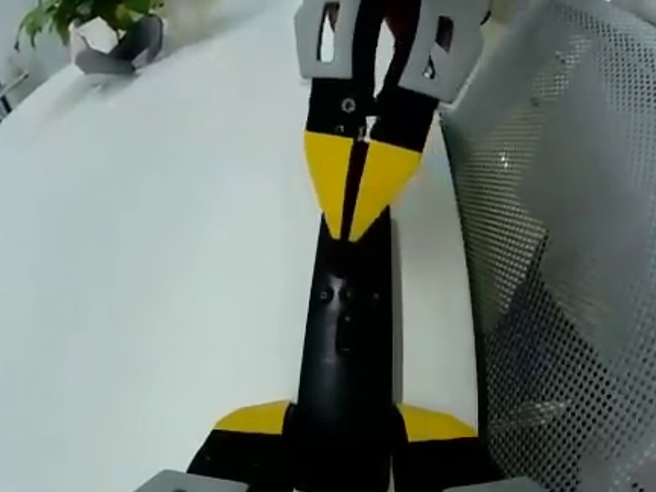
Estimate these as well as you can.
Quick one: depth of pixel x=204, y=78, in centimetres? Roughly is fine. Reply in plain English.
In camera coordinates, pixel x=204, y=78 has a depth of 35 centimetres.

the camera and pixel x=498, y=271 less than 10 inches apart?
Yes.

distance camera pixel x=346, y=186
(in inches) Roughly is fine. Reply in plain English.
Along the camera's viewing axis, pixel x=346, y=186 is 5 inches out.

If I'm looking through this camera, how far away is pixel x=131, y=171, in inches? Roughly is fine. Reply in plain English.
Pixel x=131, y=171 is at a depth of 10 inches.

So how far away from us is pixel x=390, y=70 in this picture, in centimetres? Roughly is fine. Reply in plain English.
Pixel x=390, y=70 is at a depth of 12 centimetres.

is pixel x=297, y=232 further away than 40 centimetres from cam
No.

